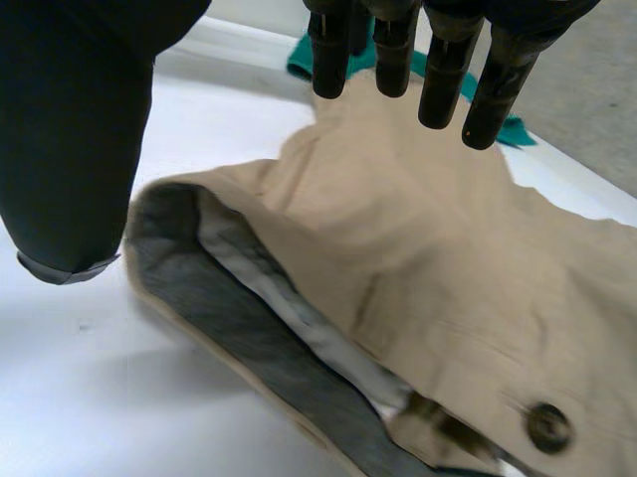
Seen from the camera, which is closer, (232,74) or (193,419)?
(193,419)

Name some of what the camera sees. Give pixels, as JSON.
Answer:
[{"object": "waistband", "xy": [233, 332]}]

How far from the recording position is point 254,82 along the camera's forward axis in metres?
0.474

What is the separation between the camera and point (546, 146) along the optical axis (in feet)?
2.313

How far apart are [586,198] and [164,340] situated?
558 millimetres

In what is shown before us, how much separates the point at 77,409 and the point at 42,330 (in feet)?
0.144

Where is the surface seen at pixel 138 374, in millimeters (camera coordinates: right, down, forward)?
(-80, 63, 178)

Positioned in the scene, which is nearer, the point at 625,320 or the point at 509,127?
the point at 625,320

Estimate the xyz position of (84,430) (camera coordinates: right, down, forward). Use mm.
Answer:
(-93, 79, 156)

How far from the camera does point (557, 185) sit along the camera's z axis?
0.520 meters

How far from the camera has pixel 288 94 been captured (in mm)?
476

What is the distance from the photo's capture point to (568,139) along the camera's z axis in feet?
2.307

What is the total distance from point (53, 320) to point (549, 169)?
627mm

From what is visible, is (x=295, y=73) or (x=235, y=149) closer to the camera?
(x=235, y=149)

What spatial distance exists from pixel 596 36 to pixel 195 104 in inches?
27.01

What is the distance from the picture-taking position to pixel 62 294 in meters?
0.195

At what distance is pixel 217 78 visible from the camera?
1.486ft

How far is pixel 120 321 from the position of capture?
19.4cm
